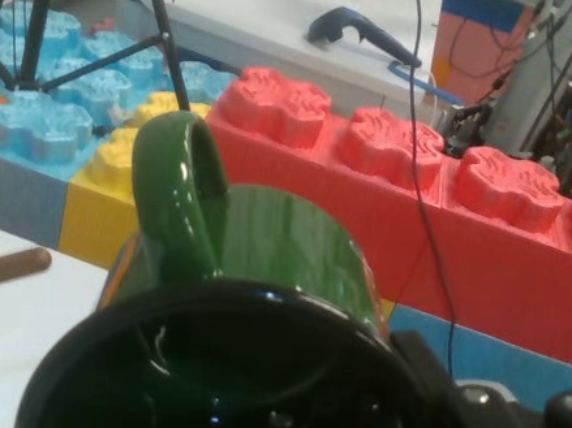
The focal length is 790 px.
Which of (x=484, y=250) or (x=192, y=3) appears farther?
(x=192, y=3)

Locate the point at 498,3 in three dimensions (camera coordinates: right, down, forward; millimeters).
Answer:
(742, -740, 2851)

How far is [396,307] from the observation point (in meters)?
1.008

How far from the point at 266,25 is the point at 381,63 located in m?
0.222

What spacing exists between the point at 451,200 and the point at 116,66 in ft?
1.937

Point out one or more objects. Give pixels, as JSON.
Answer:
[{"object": "green mug", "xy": [266, 323]}]

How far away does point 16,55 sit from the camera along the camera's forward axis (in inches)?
45.69

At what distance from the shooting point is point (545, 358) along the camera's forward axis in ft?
3.315

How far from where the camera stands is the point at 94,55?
125.4 cm

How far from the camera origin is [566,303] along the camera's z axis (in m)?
0.967

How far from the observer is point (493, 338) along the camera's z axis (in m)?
1.007

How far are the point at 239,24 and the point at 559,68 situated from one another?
3.103 feet

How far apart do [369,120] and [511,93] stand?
4.025ft

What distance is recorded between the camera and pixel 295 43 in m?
1.429

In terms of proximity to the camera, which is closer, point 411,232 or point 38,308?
point 38,308

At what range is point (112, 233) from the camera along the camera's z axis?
1.025m

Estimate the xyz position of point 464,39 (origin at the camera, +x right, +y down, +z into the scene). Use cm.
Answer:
(64.3, -63.1, 292.4)

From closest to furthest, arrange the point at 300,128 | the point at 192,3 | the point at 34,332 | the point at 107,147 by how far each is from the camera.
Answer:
the point at 34,332 < the point at 300,128 < the point at 107,147 < the point at 192,3
